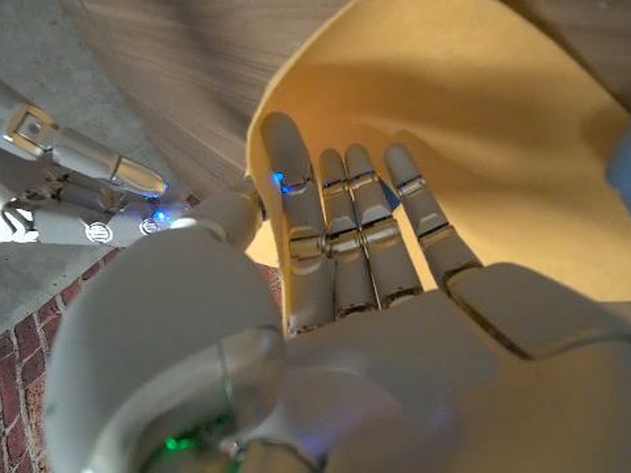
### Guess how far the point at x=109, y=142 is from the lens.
83.4 cm.

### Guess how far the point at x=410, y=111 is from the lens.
15.1 cm.

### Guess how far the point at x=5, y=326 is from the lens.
83.1 cm.

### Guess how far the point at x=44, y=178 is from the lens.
20.0 cm.

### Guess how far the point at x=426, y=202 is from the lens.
11.5 cm.

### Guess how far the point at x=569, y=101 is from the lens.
11.3 cm.

